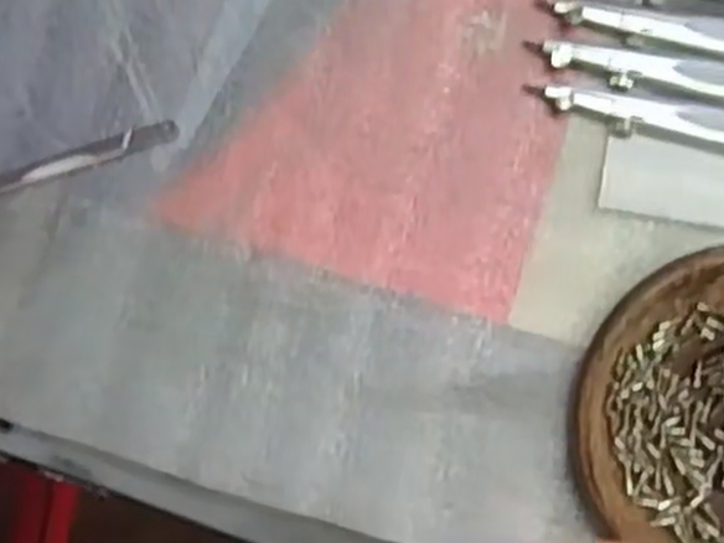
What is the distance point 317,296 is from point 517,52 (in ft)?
0.367

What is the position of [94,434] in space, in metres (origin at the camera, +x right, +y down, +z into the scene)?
(-0.091, 0.055, 0.318)

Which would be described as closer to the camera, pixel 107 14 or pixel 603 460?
pixel 603 460

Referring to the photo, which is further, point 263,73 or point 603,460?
point 263,73

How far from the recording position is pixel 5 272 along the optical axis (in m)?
0.337

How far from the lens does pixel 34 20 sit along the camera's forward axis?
349 mm

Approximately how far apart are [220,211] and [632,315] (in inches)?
5.74

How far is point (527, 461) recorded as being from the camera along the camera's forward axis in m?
0.309

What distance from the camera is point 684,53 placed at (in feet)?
1.050

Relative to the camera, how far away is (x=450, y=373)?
316 mm

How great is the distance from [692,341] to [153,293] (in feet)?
0.602

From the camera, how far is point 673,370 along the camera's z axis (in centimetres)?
30.5

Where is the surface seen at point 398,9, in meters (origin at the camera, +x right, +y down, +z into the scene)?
(0.013, -0.094, 0.333)

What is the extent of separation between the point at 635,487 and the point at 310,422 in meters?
0.110

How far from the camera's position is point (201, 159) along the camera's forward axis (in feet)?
1.100

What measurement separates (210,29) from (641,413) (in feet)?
0.671

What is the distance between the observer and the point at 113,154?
33.9cm

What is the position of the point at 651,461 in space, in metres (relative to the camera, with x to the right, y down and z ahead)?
(0.096, 0.063, 0.306)

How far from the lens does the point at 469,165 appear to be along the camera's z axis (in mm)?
329

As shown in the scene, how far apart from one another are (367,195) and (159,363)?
0.304ft
